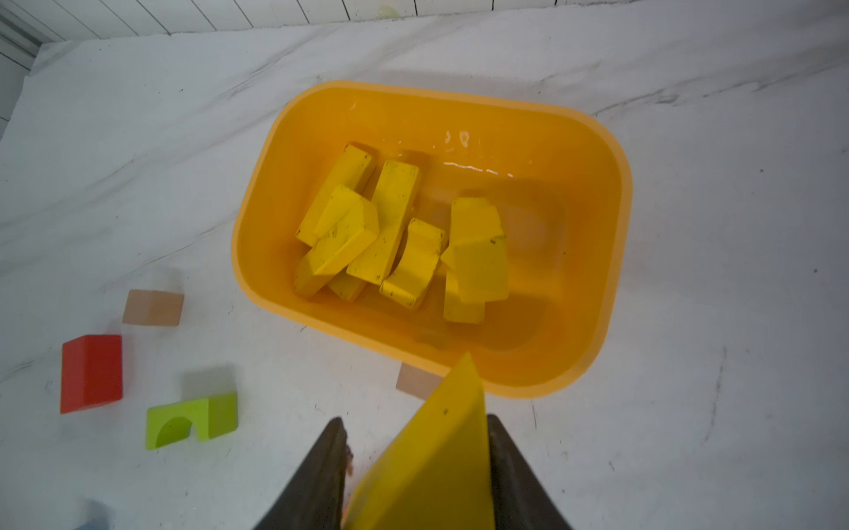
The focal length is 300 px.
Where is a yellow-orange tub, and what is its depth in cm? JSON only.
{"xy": [535, 157], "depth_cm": 22.2}
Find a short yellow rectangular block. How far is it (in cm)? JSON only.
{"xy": [396, 188], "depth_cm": 23.3}
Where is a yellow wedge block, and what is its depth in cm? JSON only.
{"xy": [452, 486], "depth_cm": 7.4}
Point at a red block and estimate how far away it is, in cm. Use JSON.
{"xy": [93, 374], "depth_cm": 27.1}
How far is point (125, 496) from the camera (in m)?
0.266
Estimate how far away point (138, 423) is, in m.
0.278
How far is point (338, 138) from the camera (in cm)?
26.6
